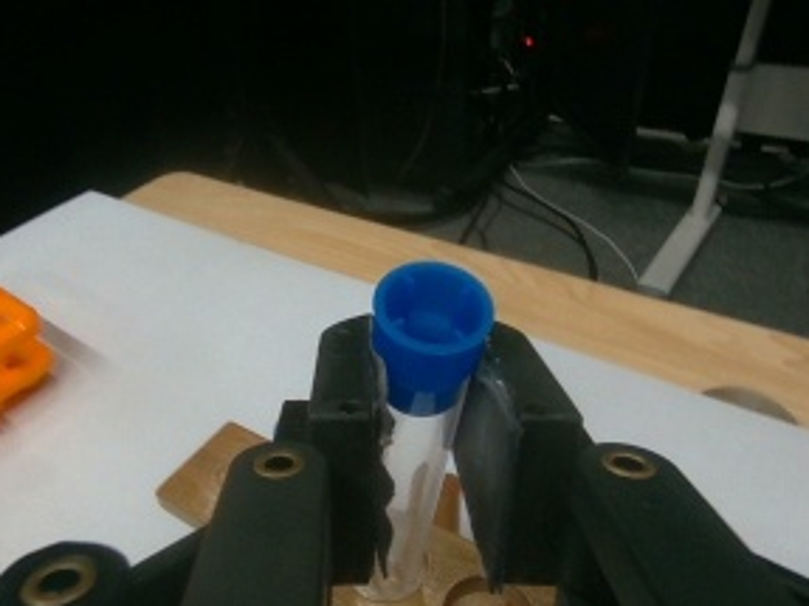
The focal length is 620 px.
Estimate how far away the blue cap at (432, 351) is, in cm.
8.3
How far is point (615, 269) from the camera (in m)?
1.457
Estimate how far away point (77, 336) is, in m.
0.402
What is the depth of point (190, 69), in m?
1.479
